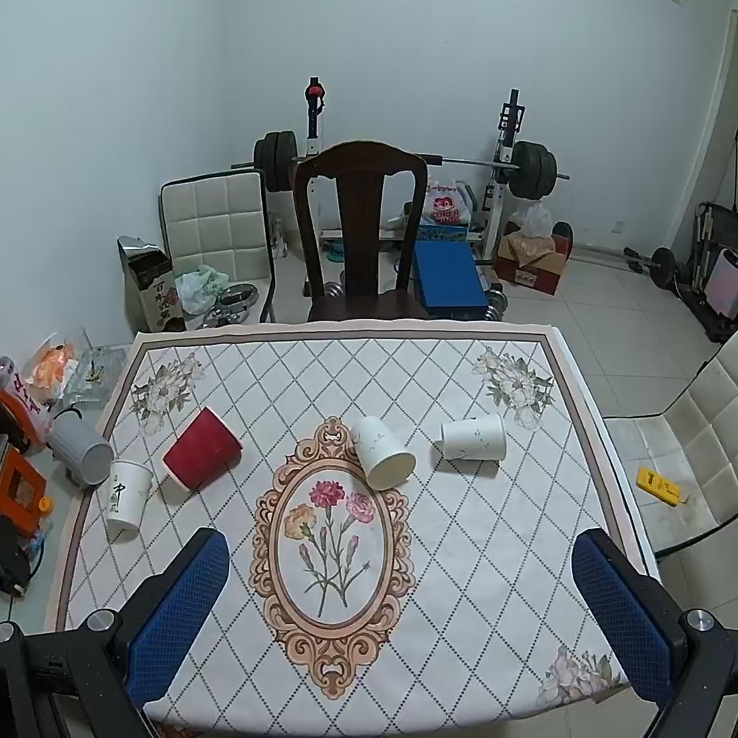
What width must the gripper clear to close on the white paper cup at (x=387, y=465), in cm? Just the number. 6.1
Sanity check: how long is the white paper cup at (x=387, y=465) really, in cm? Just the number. 10.3
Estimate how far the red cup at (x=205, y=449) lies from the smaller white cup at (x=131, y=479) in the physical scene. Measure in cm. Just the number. 12.6
